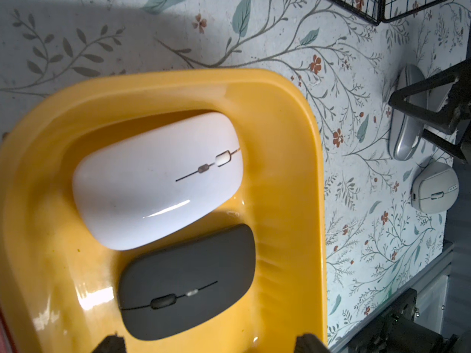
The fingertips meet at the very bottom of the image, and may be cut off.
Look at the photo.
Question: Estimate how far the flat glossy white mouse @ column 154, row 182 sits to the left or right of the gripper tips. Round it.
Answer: left: 1 inch

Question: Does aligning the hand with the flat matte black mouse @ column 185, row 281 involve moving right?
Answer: no

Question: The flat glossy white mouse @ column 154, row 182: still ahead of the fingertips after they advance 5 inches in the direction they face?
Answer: no

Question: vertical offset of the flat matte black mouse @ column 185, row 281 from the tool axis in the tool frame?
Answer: down: 0.9 inches

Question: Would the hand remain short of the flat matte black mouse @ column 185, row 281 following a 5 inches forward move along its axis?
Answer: no

